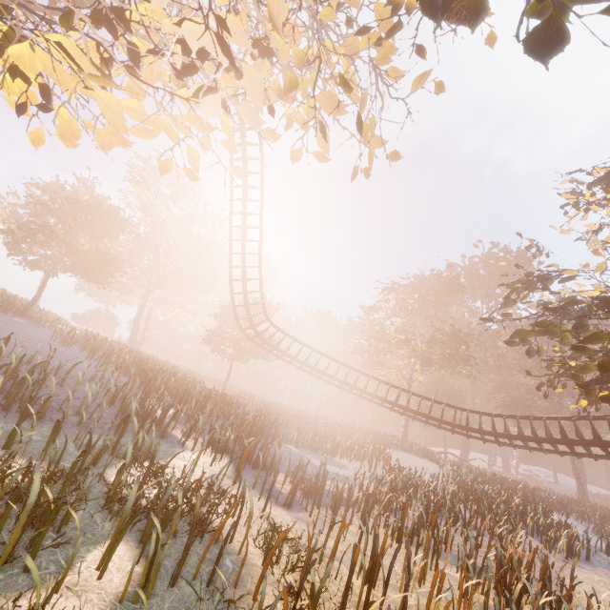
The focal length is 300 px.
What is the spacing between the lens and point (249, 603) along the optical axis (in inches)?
180

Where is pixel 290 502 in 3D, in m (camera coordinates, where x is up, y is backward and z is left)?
(-5.31, -8.20, 0.40)

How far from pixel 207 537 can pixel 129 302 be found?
72.4 metres

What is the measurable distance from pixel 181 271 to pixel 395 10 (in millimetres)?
37830

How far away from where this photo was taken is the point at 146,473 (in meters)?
5.92

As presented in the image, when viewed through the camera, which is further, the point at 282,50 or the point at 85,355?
the point at 85,355

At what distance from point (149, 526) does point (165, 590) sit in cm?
102

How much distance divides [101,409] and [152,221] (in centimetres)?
2826

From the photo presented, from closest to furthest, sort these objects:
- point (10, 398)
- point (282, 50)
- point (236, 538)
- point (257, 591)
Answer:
point (282, 50), point (257, 591), point (236, 538), point (10, 398)

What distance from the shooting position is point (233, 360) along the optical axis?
1335 inches

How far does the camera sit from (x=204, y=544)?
5.51m

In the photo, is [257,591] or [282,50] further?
[257,591]

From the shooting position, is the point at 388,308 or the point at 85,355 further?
the point at 388,308

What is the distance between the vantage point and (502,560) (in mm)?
7137

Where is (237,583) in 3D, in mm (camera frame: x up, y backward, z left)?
(-4463, -4883, 1076)

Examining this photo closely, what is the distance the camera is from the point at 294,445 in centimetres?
1797

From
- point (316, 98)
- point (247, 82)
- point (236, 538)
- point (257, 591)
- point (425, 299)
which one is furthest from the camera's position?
point (425, 299)

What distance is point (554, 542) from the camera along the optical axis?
13.9 m

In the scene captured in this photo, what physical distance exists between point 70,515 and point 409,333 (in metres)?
37.9

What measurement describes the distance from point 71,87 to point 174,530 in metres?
7.17

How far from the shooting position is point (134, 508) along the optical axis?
551cm

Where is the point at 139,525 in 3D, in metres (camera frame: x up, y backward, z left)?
(-3.85, -5.32, 2.89)

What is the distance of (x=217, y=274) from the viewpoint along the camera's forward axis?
3975cm
